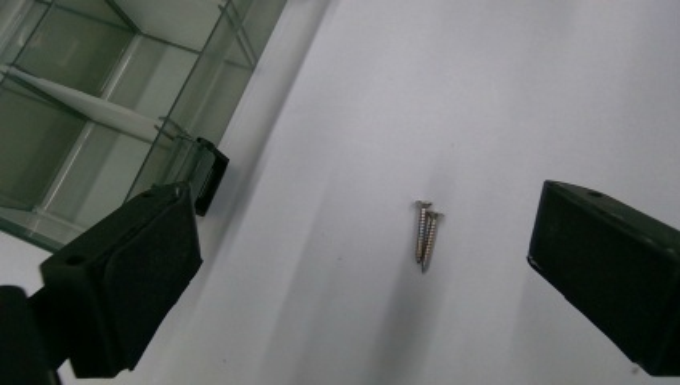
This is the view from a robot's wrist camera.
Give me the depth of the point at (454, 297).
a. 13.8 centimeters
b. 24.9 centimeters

a

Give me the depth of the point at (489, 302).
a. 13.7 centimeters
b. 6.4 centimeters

a

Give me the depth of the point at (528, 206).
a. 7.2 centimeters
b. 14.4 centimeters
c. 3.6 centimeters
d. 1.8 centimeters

b

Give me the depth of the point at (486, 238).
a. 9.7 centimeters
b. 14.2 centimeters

b

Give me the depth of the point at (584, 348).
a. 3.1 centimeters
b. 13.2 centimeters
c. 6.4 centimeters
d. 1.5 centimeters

b

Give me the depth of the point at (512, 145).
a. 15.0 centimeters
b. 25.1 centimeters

a

